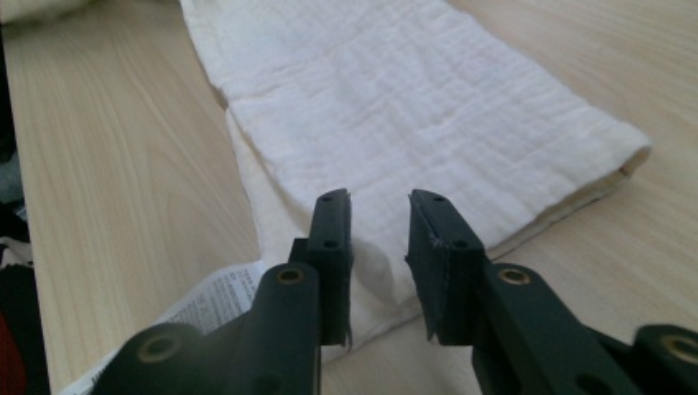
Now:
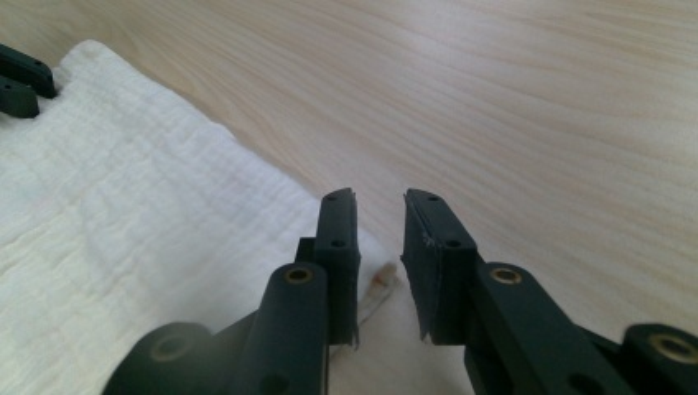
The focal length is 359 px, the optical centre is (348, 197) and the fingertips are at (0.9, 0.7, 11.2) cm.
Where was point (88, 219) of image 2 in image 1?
[341, 67]
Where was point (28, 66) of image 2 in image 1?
out of view
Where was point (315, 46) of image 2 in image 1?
out of view
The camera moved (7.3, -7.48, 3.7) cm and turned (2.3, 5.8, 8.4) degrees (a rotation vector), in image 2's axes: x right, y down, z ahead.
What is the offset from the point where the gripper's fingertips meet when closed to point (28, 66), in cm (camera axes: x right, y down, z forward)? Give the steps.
In image 1: out of view, so can't triangulate
Depth: about 22.1 cm
Right of the camera = (x - centre x) * depth / focal length = (28 - 348) * 22.1 / 359 = -19.7 cm
Down from the camera = (y - centre y) * depth / focal length = (66 - 197) * 22.1 / 359 = -8.1 cm
From the fingertips = (right, down, depth) - fingertips = (-19.7, -8.1, 22.1) - (0.9, 0.7, 11.2) = (-20.6, -8.8, 10.9) cm
Between the fingers? no
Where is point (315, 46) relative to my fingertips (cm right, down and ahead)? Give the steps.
In image 1: out of view, so can't triangulate
Depth: about 21.9 cm
Right of the camera = (x - centre x) * depth / focal length = (315 - 348) * 21.9 / 359 = -2.0 cm
Down from the camera = (y - centre y) * depth / focal length = (46 - 197) * 21.9 / 359 = -9.2 cm
From the fingertips = (right, down, depth) - fingertips = (-2.0, -9.2, 21.9) - (0.9, 0.7, 11.2) = (-2.9, -9.9, 10.7) cm
Between the fingers? no
